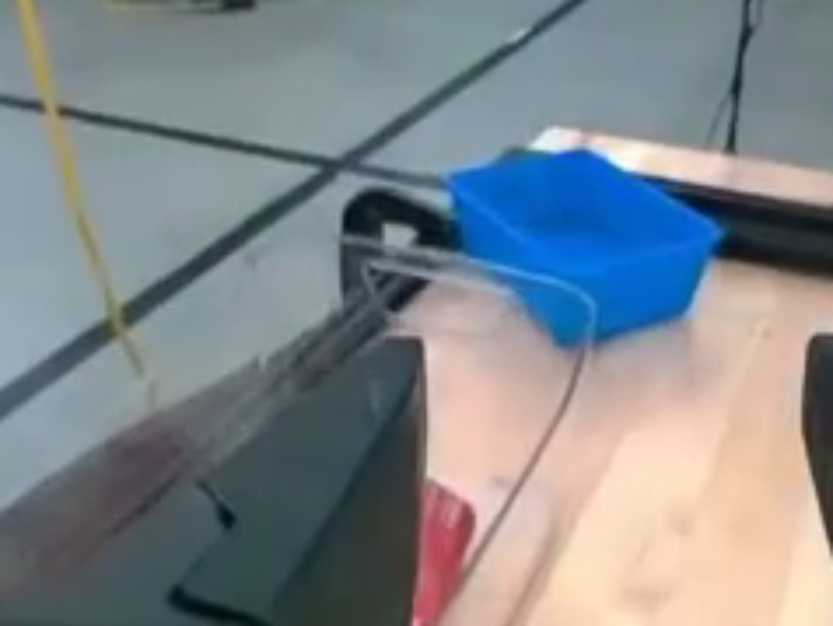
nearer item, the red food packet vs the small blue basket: The red food packet
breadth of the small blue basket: 16.7 cm
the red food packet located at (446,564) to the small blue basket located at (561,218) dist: 32.6 cm
